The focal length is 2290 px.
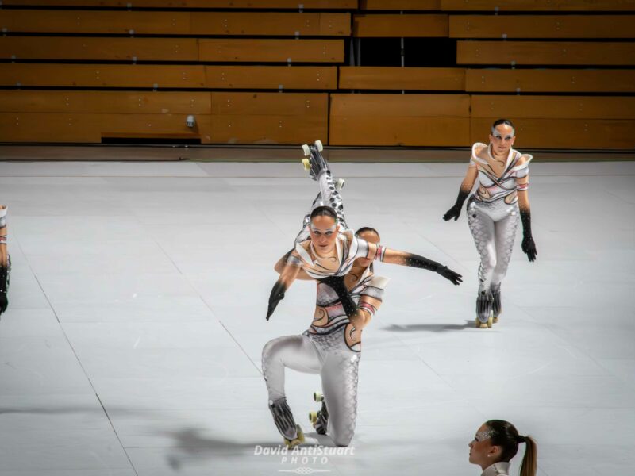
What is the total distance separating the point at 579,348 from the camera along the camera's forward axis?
52.8 ft

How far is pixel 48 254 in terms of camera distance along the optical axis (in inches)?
828

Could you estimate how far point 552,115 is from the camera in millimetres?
34894

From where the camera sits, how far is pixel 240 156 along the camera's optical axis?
32807 mm

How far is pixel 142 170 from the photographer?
30.1 metres

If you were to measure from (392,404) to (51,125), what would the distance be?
20.8 m

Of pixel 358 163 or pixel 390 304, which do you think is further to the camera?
pixel 358 163

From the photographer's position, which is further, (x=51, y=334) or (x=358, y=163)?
(x=358, y=163)

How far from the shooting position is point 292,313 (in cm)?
1776

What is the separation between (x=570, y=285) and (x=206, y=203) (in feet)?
23.8

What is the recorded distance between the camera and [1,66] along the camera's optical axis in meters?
33.5

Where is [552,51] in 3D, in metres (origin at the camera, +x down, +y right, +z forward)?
(-2.83, 3.57, 34.80)

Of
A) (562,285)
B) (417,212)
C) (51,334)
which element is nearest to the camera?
(51,334)

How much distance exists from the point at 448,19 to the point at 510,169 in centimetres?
1795

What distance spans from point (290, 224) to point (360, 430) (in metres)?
11.2

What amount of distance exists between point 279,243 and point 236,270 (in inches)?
85.3

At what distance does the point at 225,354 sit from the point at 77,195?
444 inches

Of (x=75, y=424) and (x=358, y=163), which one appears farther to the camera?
(x=358, y=163)

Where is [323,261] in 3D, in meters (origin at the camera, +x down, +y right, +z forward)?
(0.12, 0.03, 11.76)

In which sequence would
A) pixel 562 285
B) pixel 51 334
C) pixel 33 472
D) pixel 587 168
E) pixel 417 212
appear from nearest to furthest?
pixel 33 472 < pixel 51 334 < pixel 562 285 < pixel 417 212 < pixel 587 168

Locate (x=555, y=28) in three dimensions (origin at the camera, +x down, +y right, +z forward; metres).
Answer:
(-3.18, 3.61, 34.77)

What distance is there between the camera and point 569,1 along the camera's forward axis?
34.7m

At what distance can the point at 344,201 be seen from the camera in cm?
2641
